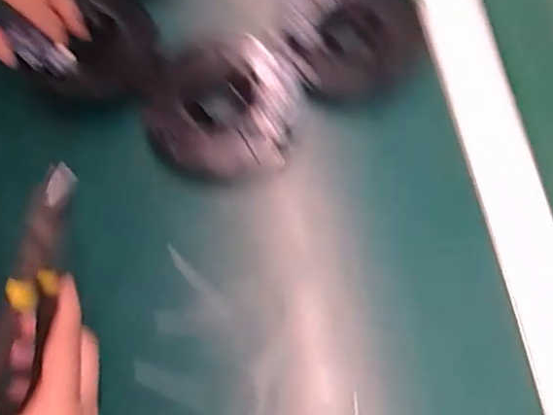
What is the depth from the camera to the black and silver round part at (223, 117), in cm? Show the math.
Opposite edges: (145, 108), (301, 108)
Physical span across the line of sight ≈ 10.6 cm
Apparent span = 301 − 145 = 156 px
Focal length ≈ 570 px
Depth = focal length × physical span ÷ apparent span = 570 × 10.6 ÷ 156 = 38.7 cm
